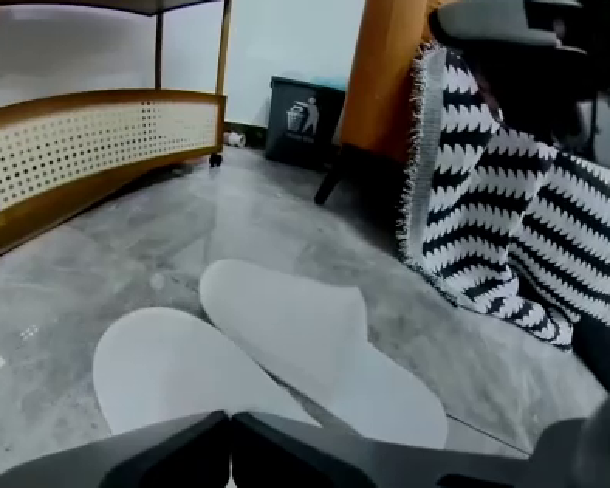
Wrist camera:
Given the surface at (406, 195) and the surface at (30, 172), return the one closer to the camera. Answer: surface at (30, 172)
Let me check the distance from the surface at (64, 329) to the floor near (33, 319). In millimetres, please. Answer: 44
